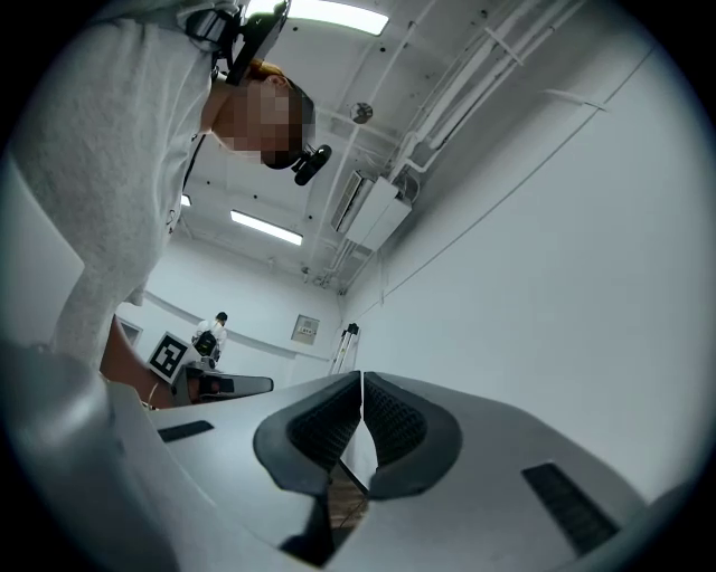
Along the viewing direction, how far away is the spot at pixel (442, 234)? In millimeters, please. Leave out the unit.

1420

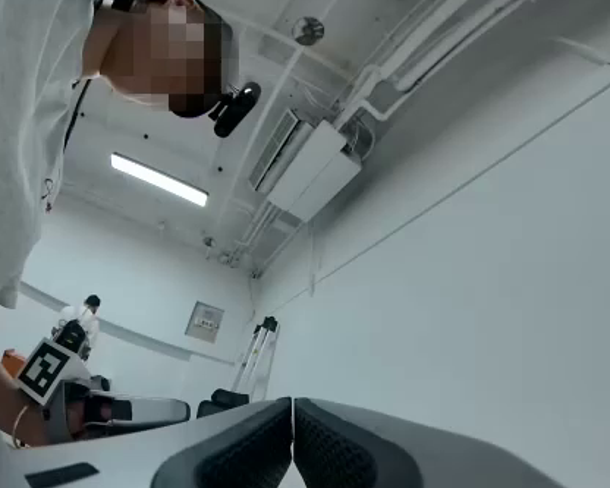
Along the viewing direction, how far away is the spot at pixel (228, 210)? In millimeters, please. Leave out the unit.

2883

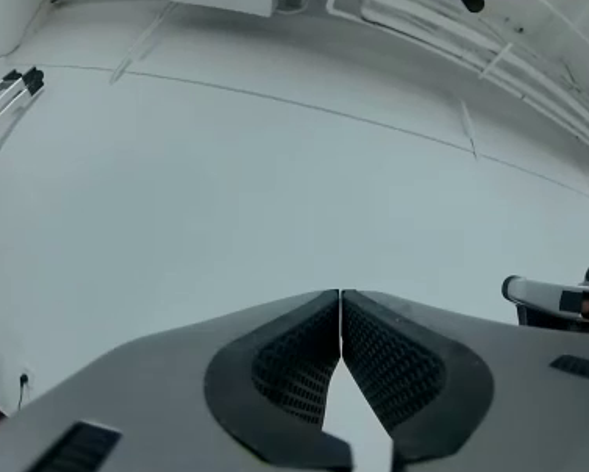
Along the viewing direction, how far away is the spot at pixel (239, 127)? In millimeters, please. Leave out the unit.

1201

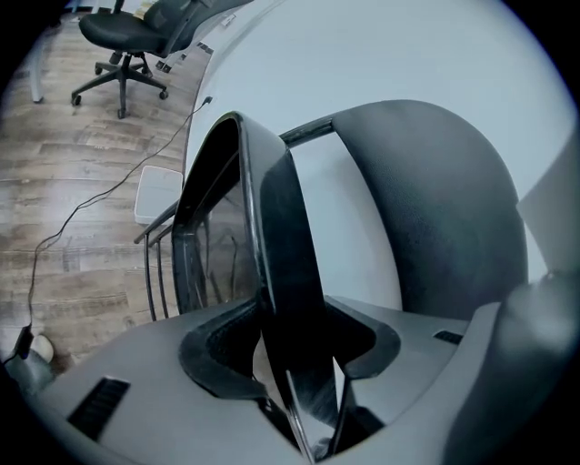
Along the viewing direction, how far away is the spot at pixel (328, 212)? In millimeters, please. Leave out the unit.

217

